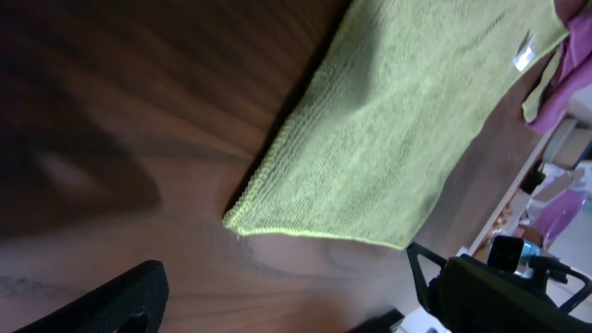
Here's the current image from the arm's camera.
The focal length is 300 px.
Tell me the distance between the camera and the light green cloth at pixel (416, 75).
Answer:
Roughly 0.188 m.
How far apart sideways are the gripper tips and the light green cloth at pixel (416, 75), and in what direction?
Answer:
Right by 0.075 m.
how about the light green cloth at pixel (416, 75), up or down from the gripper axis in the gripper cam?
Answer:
Up.
